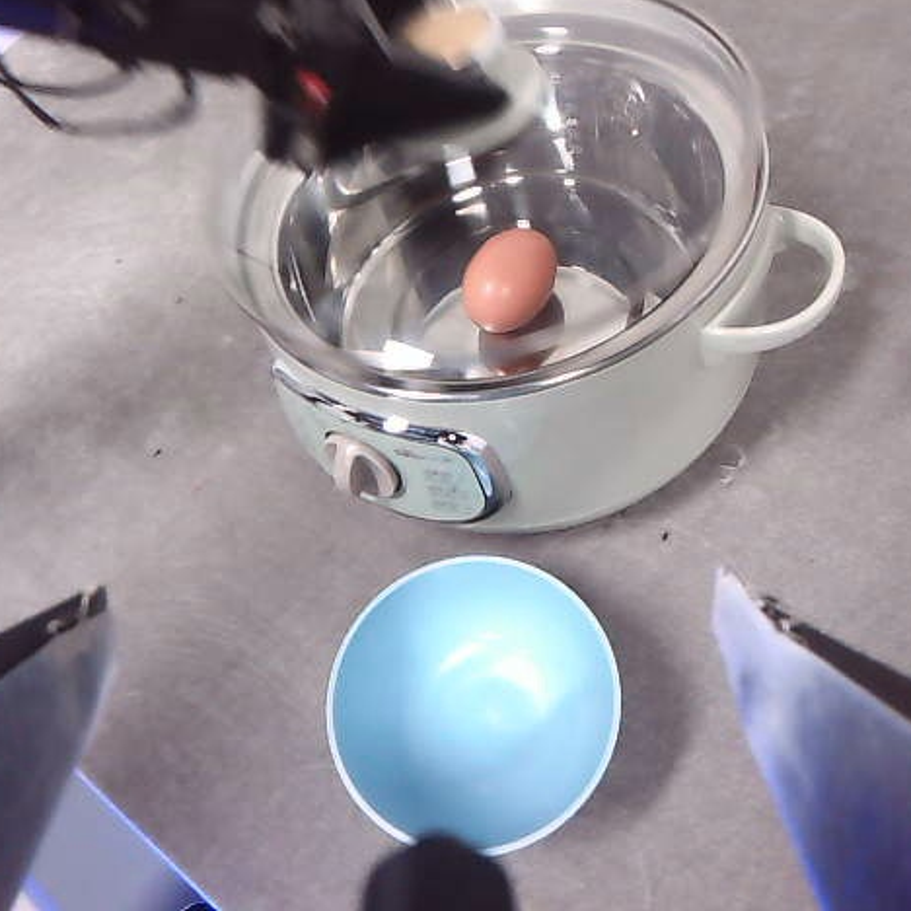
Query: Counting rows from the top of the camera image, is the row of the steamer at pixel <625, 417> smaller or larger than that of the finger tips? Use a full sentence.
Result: The row number is smaller for the steamer at pixel <625, 417>.
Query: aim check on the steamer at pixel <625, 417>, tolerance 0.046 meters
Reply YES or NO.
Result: NO
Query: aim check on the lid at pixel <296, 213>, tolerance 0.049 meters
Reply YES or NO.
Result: NO
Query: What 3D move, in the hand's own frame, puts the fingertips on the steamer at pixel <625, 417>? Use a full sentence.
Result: The hand-frame displacement from the fingertips to the steamer at pixel <625, 417> is 82 millimeters to the right, 47 millimeters down and 219 millimeters forward.
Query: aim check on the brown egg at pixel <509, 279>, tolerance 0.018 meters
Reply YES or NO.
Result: NO
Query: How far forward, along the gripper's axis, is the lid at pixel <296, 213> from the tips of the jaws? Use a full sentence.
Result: Along the tool axis, the lid at pixel <296, 213> sits beyond the tool tip by 339 millimeters.
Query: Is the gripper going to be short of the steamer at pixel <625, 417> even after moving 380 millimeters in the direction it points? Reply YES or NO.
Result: NO
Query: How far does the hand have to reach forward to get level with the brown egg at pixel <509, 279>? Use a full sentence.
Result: Along the tool axis, the brown egg at pixel <509, 279> sits beyond the tool tip by 312 millimeters.
